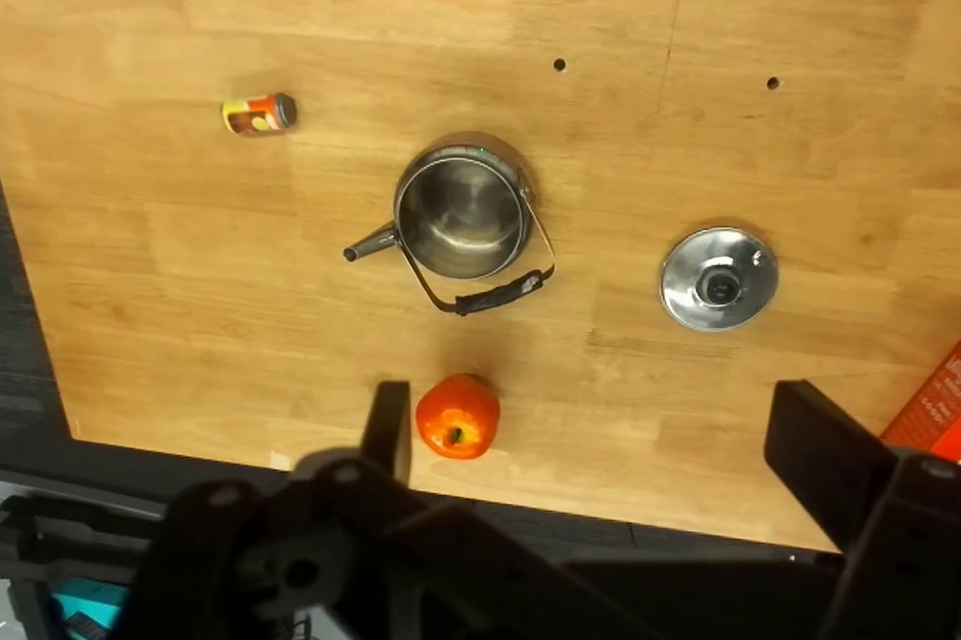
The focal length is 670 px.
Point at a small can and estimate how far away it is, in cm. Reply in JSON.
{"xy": [258, 116], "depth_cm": 55.3}
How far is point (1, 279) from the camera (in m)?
1.676
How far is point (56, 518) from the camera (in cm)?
122.4
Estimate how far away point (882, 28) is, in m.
0.475
